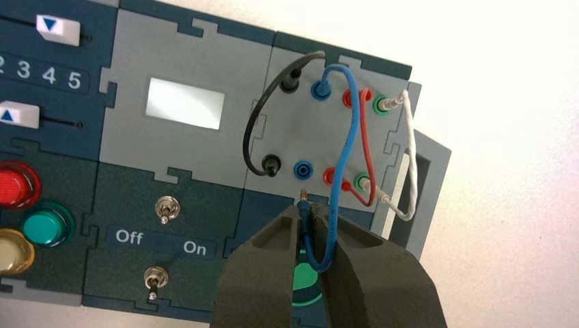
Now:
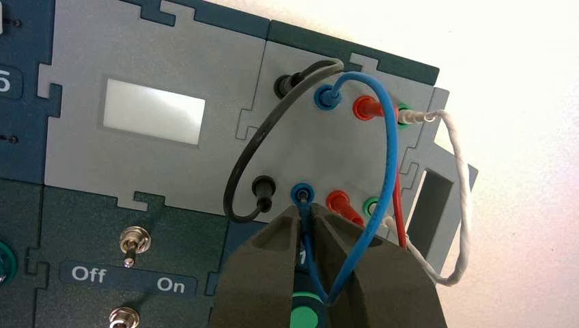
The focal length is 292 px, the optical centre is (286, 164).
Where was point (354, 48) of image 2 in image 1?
[342, 51]
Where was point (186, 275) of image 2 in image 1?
[207, 239]
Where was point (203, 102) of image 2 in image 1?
[223, 95]
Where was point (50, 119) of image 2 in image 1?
[107, 109]
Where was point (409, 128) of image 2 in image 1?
[390, 114]
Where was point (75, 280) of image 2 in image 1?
[118, 241]
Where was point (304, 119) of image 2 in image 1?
[303, 108]
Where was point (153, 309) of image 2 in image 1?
[179, 268]
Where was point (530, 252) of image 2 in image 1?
[518, 239]
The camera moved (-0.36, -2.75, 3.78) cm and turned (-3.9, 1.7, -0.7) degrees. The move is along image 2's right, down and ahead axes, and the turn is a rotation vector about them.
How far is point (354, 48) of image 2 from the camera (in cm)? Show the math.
In image 1: (342, 51)
Lens distortion: small
Without the rotation = (342, 51) rotated by (3.9, -1.7, 0.7) degrees = (336, 29)
Parallax in y = 29 − 48 = -19 px
Pixels from centre = 29 − 164 = -135 px
Depth = (focal length × move down − pixels from centre × move ahead) / parallax = (292 × (-2.75) − (-135) × 3.78) / (-19) = (-803 − (-510.3)) / (-19) = -292.7 / (-19) = 15.4 cm
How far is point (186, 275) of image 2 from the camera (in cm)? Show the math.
In image 1: (207, 239)
Lens distortion: small
Without the rotation = (207, 239) rotated by (3.9, -1.7, 0.7) degrees = (198, 218)
Parallax in y = 218 − 275 = -57 px
Pixels from centre = 218 − 164 = 54 px
Depth = (focal length × move down − pixels from centre × move ahead) / parallax = (292 × (-2.75) − 54 × 3.78) / (-57) = (-803 − 204.12) / (-57) = -1007.12 / (-57) = 17.7 cm
